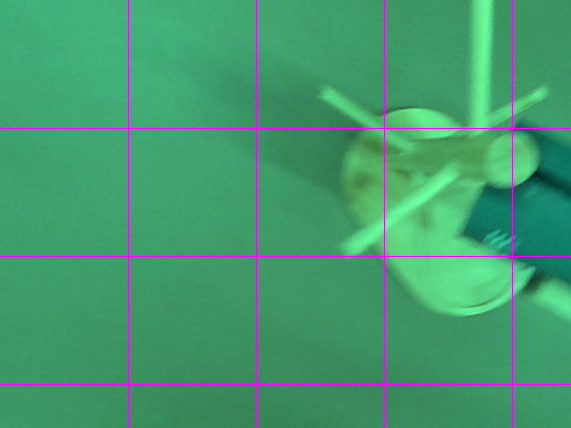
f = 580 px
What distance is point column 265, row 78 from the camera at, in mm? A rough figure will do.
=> 540
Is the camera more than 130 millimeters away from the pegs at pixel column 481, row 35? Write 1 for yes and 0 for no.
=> 1
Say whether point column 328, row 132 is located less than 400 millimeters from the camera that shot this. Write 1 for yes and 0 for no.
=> 0
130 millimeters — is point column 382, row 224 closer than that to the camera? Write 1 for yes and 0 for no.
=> 0
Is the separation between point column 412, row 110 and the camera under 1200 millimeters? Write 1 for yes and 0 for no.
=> 1
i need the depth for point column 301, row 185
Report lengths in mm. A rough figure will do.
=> 551
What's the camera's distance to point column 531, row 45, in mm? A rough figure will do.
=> 540
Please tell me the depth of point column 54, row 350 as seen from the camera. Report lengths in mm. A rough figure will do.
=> 563
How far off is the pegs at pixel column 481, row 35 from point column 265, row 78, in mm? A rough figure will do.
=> 285
